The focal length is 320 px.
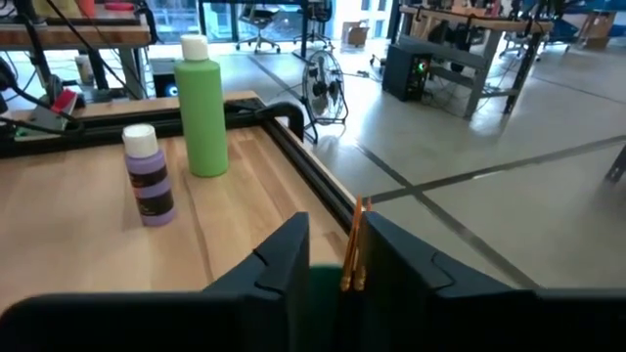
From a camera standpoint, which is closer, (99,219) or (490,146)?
(99,219)

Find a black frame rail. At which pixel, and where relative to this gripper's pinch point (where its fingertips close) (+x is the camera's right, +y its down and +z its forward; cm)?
(304,167), offset (-1.9, -2.5, 30.5)

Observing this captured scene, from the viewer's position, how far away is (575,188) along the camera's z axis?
2.050 metres

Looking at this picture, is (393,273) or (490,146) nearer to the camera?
(393,273)

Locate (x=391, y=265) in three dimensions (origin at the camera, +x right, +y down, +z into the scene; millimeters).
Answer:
(19, 22, 77)

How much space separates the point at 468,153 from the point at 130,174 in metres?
2.490

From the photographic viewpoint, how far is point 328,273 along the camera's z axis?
13.8cm

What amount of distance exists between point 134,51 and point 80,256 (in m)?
1.338

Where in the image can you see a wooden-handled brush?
(353, 246)

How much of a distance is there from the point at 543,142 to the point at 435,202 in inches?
59.21

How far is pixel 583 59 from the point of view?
5.345m

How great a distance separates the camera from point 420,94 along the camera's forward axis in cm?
328.8

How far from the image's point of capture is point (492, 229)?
1662 mm

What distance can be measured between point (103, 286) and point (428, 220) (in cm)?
165.0

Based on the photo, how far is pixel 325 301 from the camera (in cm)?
14.0

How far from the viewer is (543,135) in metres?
2.731

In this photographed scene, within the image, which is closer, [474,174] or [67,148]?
[67,148]

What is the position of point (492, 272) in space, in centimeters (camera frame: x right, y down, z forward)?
(81.3, 44.6, 141.5)

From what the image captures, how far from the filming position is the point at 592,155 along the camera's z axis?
2.451m
